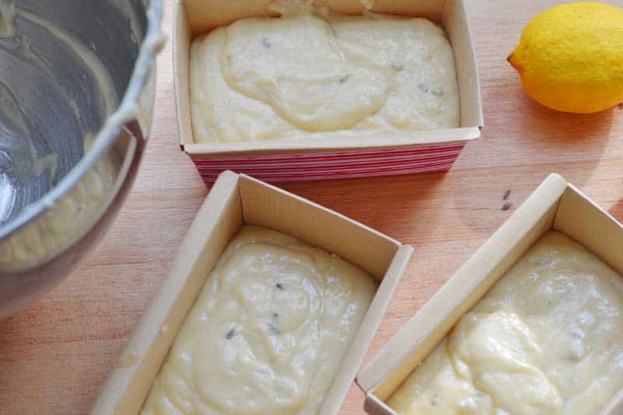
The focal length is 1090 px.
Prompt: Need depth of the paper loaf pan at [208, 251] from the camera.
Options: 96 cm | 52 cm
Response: 52 cm

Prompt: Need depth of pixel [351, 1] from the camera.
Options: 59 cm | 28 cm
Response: 59 cm

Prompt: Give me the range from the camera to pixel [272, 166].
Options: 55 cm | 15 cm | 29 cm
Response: 55 cm

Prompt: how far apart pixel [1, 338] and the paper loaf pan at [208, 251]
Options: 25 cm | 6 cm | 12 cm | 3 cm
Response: 12 cm

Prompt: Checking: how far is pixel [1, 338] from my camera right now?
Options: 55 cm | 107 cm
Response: 55 cm

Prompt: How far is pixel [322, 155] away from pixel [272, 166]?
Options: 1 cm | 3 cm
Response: 3 cm

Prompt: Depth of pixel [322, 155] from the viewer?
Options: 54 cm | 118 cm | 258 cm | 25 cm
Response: 54 cm

